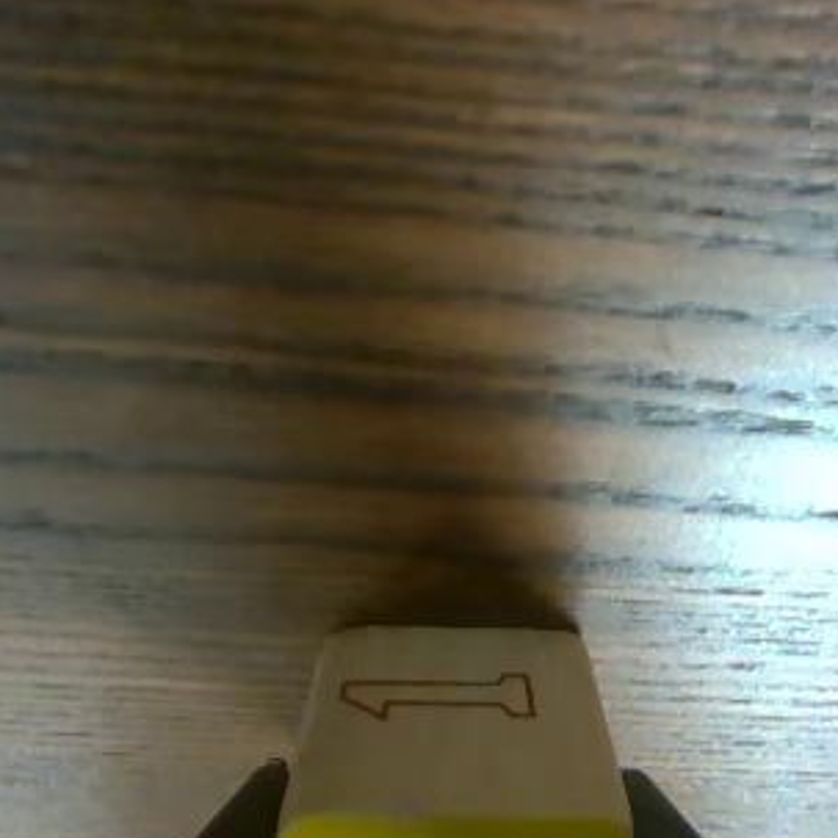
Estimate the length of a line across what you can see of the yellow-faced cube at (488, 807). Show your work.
Actual span: about 2.8 cm
Edges: (286, 807), (626, 807)
Span in pixels = 626 - 286 = 340 px
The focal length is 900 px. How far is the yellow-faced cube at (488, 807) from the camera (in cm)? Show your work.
Distance from the camera = focal length * actual span / span in pixels = 900 * 2.8 / 340 = 7.4 cm
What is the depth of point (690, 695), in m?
0.110
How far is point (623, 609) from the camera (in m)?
0.100
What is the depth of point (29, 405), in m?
0.083
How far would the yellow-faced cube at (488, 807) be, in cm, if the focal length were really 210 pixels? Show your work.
Distance from the camera = focal length * actual span / span in pixels = 210 * 2.8 / 340 = 1.7 cm
